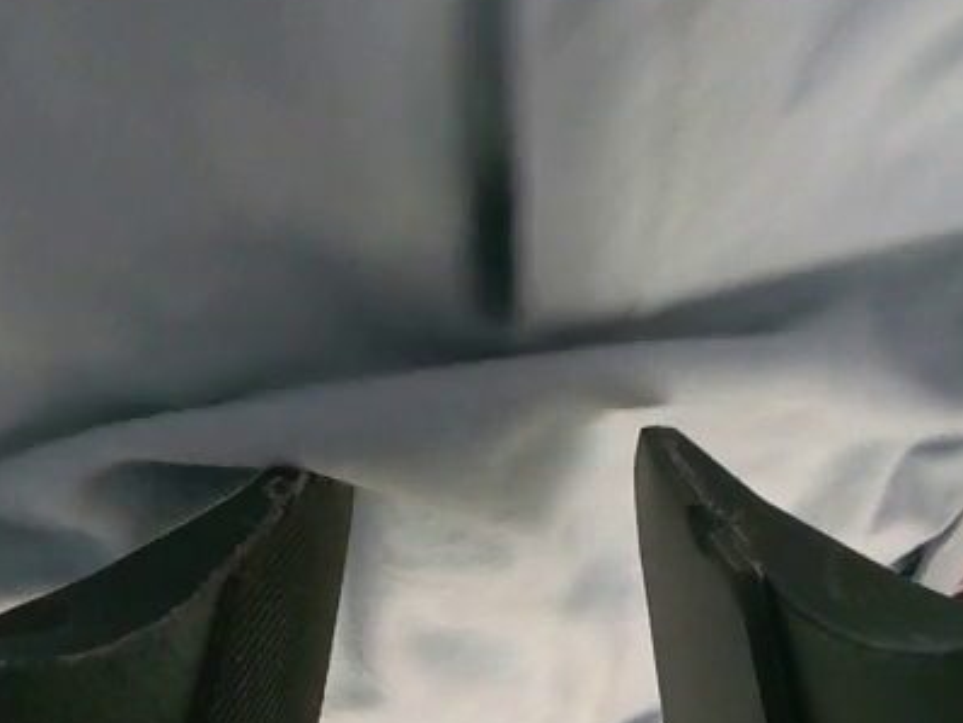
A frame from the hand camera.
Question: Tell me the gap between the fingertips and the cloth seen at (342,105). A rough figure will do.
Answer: 6 cm

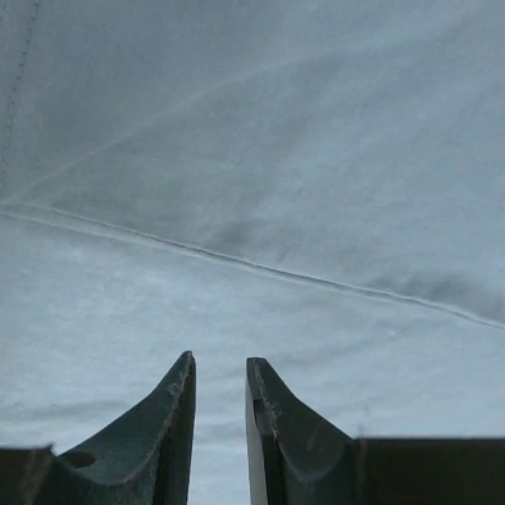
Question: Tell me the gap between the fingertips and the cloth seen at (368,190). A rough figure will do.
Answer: 8 cm

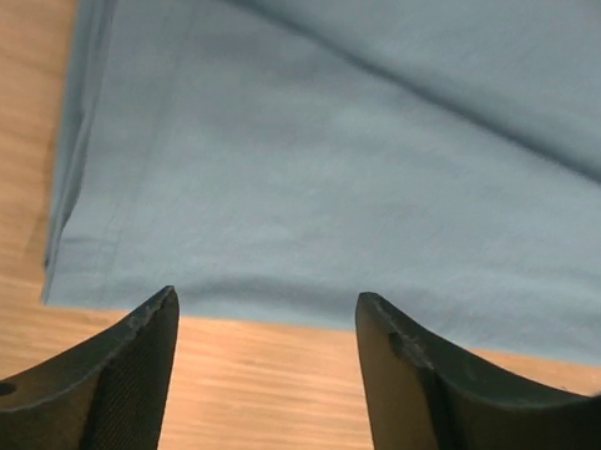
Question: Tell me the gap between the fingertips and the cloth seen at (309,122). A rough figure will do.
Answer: 8 cm

